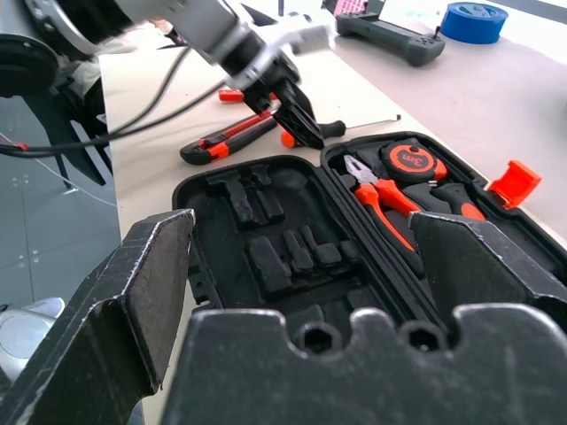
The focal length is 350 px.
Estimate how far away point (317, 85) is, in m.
0.531
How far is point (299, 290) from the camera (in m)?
0.266
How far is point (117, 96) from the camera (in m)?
0.497
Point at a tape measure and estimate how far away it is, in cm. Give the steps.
Location: (469, 22)
Edge pixels: (444, 18), (501, 27)
Size in pixels = √((501 − 444)² + (27 − 18)²) = 58 px
True size ≈ 10.3 cm
Distance = focal length × true size / size in pixels = 350 × 10.3 / 58 = 62.2 cm
